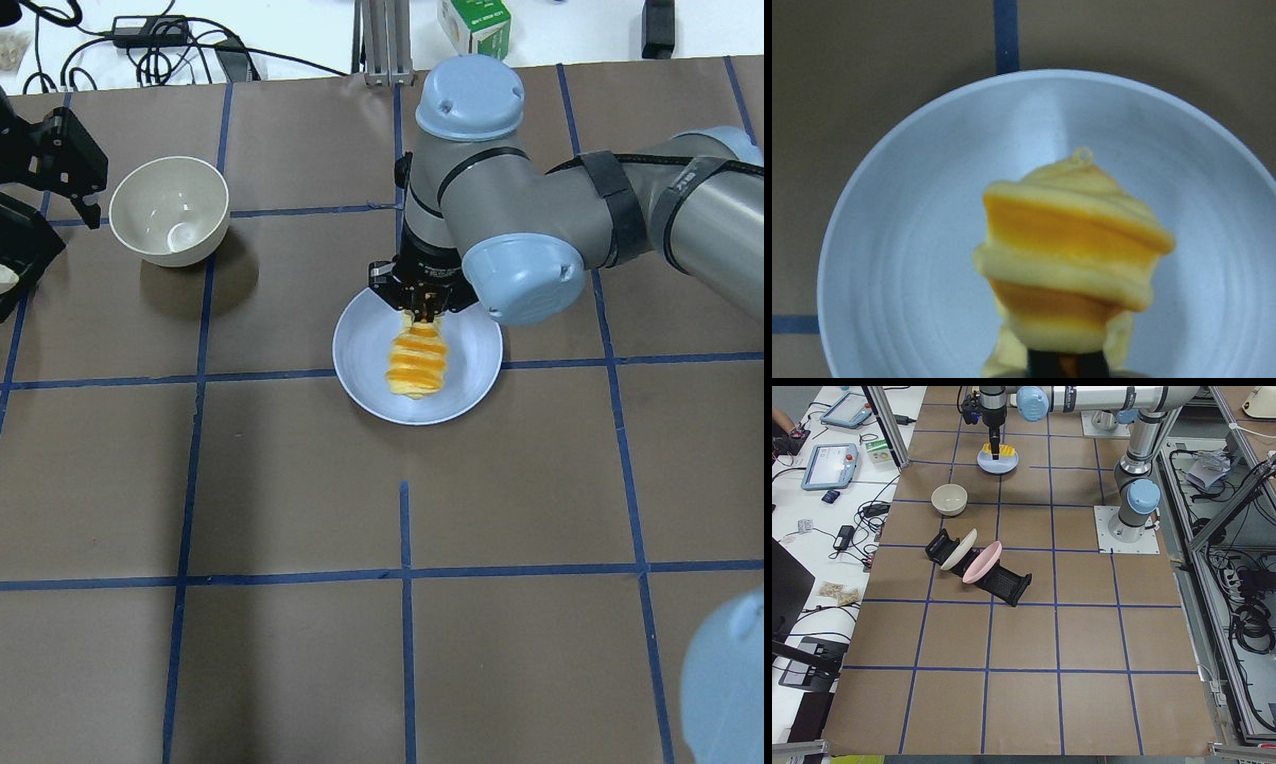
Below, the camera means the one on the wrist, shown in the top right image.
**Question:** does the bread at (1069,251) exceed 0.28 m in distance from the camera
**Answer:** no

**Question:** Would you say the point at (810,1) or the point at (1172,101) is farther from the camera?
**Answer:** point at (810,1)

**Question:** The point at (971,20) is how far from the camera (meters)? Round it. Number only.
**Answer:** 0.20

